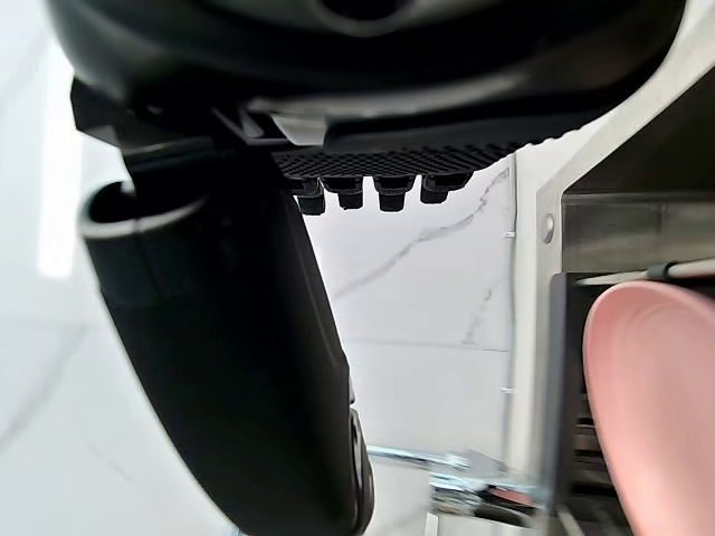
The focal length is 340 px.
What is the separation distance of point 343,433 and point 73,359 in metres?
0.692

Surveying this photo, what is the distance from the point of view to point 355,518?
7.5cm

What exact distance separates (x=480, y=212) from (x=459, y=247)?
56 millimetres

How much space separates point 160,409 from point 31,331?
757 mm

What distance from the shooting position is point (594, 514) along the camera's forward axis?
275 millimetres

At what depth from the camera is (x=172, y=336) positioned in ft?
0.163

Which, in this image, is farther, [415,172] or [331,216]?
[331,216]

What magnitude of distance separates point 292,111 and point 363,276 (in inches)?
17.52

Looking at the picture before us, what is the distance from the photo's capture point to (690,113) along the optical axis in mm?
189

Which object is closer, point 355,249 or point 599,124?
point 599,124

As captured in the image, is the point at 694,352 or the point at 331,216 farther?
the point at 331,216

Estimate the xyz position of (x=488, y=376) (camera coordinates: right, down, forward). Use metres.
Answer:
(0.166, 0.139, 0.456)

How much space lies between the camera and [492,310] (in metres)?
0.460

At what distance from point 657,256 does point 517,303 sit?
19.8cm

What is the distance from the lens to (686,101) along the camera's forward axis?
0.182 meters

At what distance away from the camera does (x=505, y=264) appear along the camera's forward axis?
0.461 m

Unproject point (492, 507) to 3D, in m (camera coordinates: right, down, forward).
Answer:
(0.122, 0.225, 0.327)

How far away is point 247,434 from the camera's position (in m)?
0.057

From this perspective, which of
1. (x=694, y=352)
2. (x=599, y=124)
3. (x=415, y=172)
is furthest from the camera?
(x=599, y=124)

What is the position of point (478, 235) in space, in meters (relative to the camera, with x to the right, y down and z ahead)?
(0.158, -0.053, 0.470)

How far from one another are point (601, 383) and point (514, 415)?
0.719 feet

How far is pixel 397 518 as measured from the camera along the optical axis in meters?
0.471

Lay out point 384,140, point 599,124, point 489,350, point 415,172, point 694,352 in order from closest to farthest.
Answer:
point 384,140
point 415,172
point 694,352
point 599,124
point 489,350
